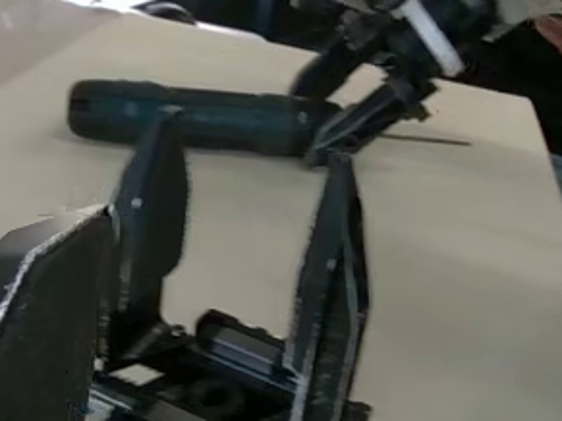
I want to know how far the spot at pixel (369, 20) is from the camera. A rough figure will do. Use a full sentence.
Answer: Seen from the camera, the spot at pixel (369, 20) lies at a depth of 47 centimeters.
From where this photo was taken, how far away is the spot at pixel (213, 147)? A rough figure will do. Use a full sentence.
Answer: The spot at pixel (213, 147) is at a depth of 47 centimeters.
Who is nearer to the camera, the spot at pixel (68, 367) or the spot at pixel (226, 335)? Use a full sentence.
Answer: Between the spot at pixel (68, 367) and the spot at pixel (226, 335), the one more in the foreground is the spot at pixel (68, 367).
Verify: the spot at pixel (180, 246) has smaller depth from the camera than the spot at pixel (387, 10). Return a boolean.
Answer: true
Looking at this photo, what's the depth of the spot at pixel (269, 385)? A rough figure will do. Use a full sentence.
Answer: The camera sees the spot at pixel (269, 385) at a depth of 22 centimeters.
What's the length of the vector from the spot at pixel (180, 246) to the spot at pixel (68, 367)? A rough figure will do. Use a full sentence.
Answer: The estimated distance from the spot at pixel (68, 367) to the spot at pixel (180, 246) is 13 centimeters.
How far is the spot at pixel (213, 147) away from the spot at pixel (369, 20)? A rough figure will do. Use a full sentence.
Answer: The spot at pixel (369, 20) lies at a distance from the spot at pixel (213, 147) of about 12 centimeters.
